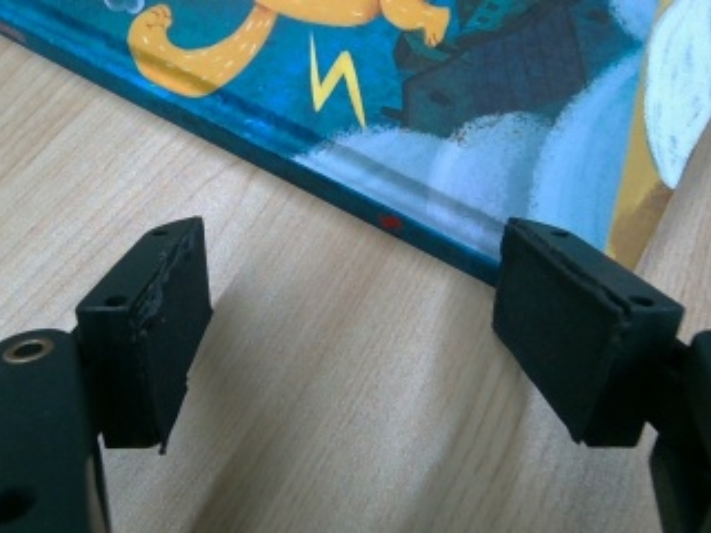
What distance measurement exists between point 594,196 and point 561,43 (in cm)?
3.9

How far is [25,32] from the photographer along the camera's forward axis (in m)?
0.133

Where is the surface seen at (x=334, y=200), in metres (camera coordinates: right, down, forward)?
(-0.005, -0.016, 0.120)

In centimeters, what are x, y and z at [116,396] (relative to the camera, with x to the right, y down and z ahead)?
(-3.4, 1.8, 6.5)

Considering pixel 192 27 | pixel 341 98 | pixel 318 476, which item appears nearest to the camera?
pixel 318 476

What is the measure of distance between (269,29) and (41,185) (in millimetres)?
74

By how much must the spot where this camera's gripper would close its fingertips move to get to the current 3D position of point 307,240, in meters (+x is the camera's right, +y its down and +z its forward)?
(-0.008, -0.002, 0.008)

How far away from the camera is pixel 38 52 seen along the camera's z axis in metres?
0.135

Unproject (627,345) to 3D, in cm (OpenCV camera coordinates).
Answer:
(3.4, 1.0, 6.4)

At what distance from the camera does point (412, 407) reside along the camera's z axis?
0.330 ft

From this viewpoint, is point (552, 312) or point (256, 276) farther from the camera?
point (256, 276)

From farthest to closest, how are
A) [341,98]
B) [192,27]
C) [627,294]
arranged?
[192,27] > [341,98] > [627,294]

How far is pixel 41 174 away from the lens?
0.388ft

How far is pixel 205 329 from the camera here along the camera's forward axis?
103mm

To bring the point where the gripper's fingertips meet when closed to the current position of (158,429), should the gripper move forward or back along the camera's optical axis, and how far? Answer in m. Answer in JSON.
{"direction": "back", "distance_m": 0.039}

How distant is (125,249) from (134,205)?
0.041 ft

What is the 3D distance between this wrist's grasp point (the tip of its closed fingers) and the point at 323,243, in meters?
0.010

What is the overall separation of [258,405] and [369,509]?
0.096 feet

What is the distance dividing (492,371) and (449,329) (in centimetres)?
1.2

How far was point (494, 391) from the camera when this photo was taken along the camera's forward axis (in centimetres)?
10.2

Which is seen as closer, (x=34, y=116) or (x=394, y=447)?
(x=394, y=447)

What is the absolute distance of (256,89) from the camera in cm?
12.7

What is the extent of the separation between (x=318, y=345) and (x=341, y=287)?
0.048ft

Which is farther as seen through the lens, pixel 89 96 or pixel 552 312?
pixel 89 96

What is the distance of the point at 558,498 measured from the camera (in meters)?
0.094

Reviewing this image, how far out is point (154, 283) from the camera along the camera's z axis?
0.228 feet

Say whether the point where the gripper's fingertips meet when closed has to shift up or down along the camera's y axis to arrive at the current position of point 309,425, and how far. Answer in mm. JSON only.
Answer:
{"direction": "down", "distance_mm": 37}
